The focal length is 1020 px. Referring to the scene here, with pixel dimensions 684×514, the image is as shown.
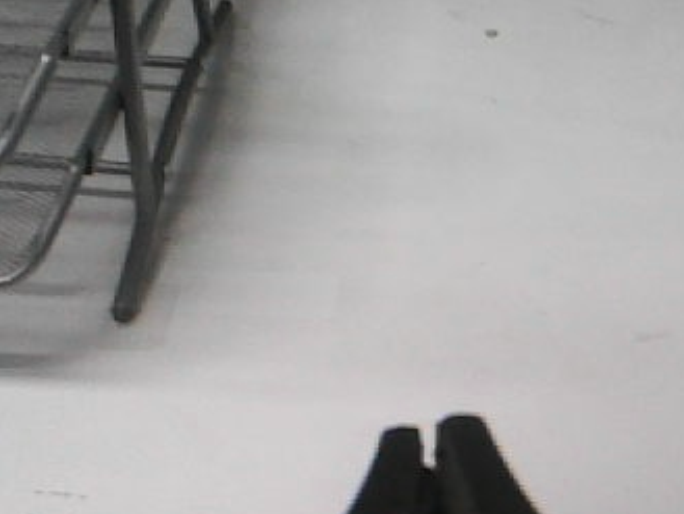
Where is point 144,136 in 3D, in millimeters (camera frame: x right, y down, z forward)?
(-93, -57, 492)

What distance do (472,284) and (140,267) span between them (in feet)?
0.523

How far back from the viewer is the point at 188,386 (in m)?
0.454

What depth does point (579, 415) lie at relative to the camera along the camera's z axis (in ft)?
1.444

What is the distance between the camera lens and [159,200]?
52.7 centimetres

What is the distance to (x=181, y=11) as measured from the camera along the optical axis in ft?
2.147

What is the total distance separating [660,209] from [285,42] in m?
0.265

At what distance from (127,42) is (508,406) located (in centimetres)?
23.4

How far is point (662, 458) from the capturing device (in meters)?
0.423

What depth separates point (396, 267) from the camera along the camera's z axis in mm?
509

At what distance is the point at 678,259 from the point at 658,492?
0.145 metres

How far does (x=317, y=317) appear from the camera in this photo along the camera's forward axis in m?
0.485

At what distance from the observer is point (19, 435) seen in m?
0.436

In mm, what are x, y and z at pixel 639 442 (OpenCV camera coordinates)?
(126, 79, 429)

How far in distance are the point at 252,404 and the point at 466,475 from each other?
0.355 metres

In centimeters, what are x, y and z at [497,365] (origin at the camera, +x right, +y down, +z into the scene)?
(7.1, 4.9, 46.2)

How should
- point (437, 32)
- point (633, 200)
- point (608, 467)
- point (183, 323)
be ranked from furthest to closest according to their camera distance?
1. point (437, 32)
2. point (633, 200)
3. point (183, 323)
4. point (608, 467)

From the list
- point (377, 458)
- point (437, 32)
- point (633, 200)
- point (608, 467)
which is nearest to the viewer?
point (377, 458)

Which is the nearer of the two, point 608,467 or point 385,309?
point 608,467

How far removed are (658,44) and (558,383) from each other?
0.309 meters

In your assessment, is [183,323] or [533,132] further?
[533,132]

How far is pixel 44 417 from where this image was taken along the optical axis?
0.443 meters

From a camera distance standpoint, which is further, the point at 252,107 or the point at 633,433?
the point at 252,107
